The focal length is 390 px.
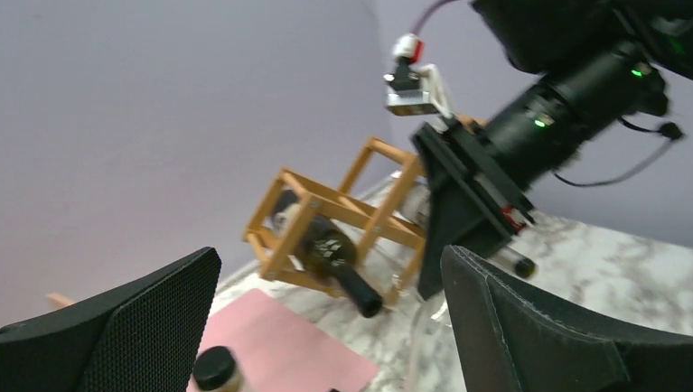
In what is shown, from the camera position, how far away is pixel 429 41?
0.831 metres

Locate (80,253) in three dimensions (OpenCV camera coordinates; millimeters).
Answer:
(-409, 88, 595)

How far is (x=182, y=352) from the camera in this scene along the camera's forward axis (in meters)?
0.114

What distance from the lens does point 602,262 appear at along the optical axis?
24.03 inches

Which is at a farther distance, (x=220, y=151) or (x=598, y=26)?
(x=220, y=151)

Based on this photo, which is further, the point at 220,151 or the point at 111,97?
the point at 220,151

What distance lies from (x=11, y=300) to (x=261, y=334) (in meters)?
0.356

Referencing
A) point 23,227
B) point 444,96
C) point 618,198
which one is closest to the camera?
point 444,96

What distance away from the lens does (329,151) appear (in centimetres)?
88.6

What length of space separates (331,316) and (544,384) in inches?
22.35

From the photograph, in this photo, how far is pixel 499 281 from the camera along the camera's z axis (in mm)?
103

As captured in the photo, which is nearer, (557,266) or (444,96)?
(444,96)

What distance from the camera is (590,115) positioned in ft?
0.809

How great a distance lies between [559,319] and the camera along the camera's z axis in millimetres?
78

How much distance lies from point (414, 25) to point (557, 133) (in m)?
0.669

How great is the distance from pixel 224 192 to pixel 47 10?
362mm

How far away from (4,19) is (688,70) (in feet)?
2.224

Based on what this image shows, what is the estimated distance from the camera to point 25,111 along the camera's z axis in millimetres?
513

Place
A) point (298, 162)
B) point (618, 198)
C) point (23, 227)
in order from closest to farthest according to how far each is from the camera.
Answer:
point (23, 227) → point (618, 198) → point (298, 162)

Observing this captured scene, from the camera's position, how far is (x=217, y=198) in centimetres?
72.7

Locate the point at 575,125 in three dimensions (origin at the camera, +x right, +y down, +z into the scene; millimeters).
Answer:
(147, -46, 251)

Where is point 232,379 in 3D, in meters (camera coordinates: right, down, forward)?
(-0.072, 0.116, 0.244)

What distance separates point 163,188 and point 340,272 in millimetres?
373
